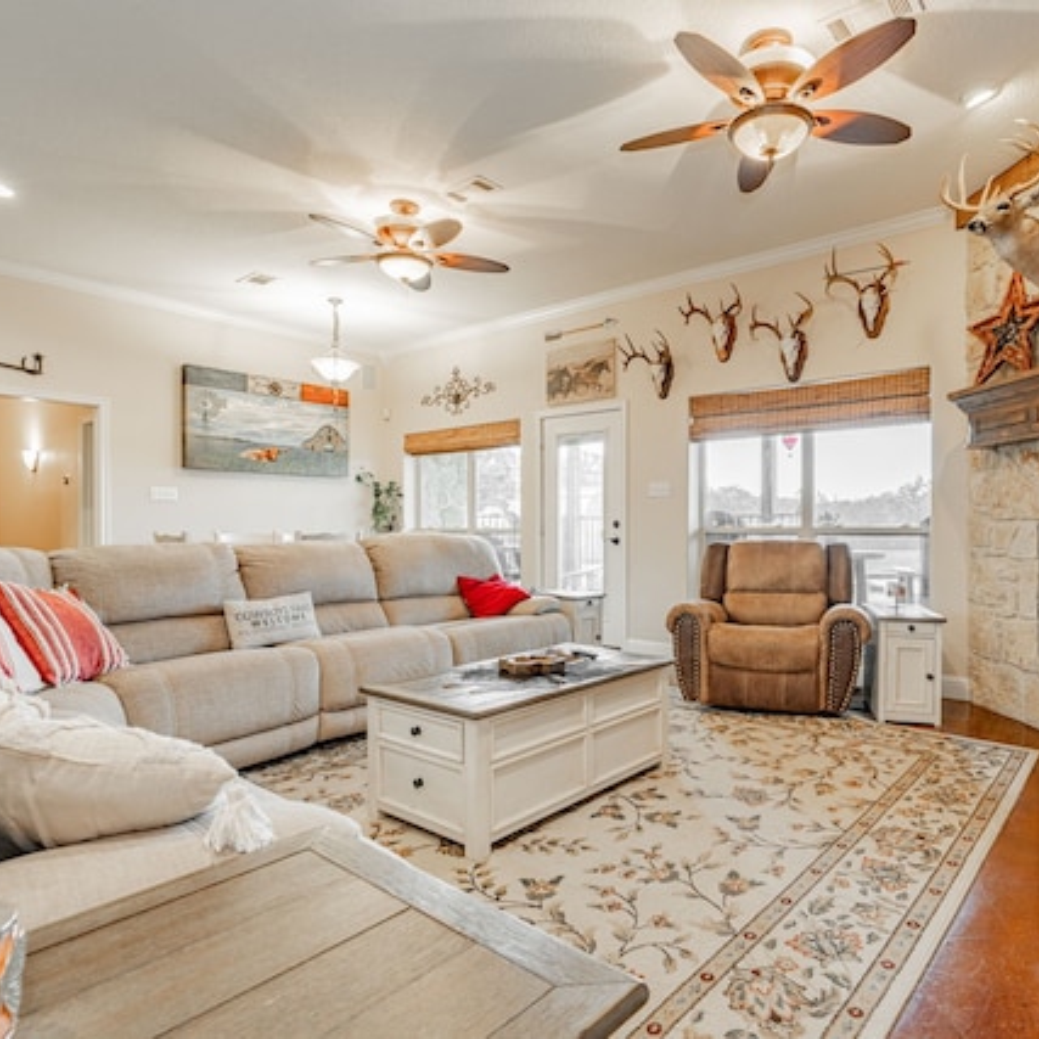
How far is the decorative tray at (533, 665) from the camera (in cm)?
266.5
